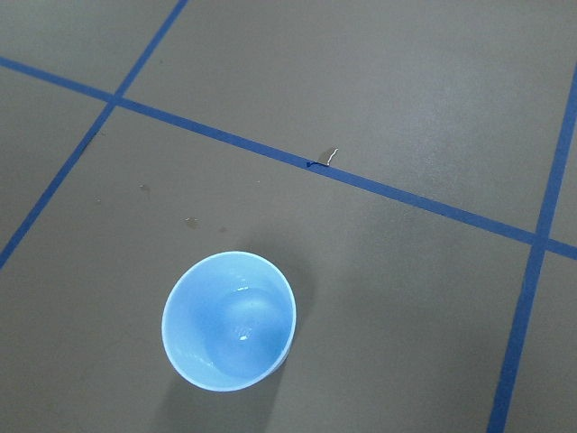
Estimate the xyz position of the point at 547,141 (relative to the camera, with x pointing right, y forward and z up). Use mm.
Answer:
(216, 346, 62)

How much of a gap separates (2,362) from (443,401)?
0.33m

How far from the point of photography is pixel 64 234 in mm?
359

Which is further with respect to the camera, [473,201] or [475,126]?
[475,126]

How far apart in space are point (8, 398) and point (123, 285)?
114 millimetres

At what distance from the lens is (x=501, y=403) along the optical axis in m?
0.28

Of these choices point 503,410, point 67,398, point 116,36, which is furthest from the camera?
point 116,36

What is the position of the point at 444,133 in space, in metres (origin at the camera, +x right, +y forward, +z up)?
(0.135, 0.359, 0.070)

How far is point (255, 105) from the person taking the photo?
39.1cm

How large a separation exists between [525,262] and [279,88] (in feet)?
0.84

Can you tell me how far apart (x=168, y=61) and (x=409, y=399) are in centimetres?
37.5

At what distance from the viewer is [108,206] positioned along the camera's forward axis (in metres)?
0.36

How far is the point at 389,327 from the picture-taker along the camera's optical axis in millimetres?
301

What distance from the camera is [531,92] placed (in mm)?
366

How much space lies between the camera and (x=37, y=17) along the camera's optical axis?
0.47m

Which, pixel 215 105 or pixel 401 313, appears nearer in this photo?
pixel 401 313

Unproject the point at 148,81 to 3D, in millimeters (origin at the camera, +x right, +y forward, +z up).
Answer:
(-141, 416, 133)

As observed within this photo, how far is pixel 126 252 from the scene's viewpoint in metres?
0.35

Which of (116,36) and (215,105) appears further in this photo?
(116,36)

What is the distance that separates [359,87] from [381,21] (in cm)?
8.5

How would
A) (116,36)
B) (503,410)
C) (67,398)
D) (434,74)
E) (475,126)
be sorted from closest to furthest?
1. (503,410)
2. (67,398)
3. (475,126)
4. (434,74)
5. (116,36)

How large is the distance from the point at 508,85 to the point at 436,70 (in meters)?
0.06

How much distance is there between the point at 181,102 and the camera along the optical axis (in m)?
0.40
